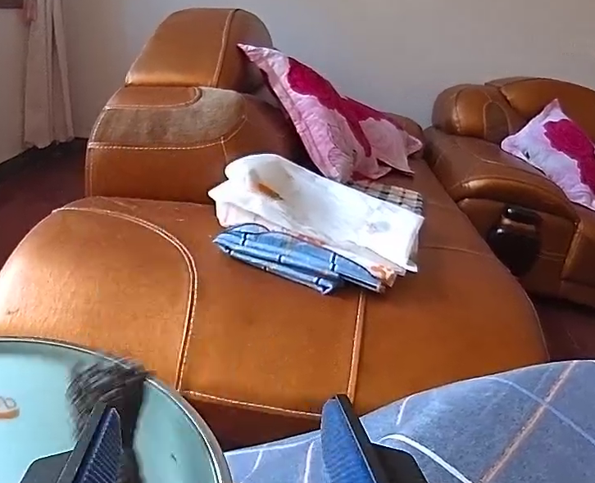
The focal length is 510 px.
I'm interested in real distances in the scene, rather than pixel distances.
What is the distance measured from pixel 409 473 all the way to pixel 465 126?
2.274 m

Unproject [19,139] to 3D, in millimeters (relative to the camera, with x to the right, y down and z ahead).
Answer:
(-1367, -541, 2228)

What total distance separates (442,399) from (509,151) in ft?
6.431

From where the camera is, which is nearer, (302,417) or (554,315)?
(302,417)

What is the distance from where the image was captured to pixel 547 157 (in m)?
1.888

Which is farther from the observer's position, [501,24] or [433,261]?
[501,24]

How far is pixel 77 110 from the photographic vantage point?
2489 millimetres

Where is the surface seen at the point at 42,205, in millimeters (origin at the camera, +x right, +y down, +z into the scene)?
(-1086, -174, 1979)

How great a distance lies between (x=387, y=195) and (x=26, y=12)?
191.3 centimetres

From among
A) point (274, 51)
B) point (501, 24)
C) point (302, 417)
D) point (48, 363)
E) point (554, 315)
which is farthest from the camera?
point (501, 24)

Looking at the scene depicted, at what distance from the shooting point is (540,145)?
192.9cm

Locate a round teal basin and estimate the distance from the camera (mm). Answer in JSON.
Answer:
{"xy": [190, 452], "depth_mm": 232}

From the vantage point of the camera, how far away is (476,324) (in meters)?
0.819

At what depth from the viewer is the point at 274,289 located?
815 millimetres

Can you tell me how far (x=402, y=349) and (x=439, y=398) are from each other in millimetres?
499

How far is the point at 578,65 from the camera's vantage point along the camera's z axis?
7.696ft

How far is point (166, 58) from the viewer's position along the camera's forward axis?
1.295m

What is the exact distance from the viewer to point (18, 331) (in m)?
0.701
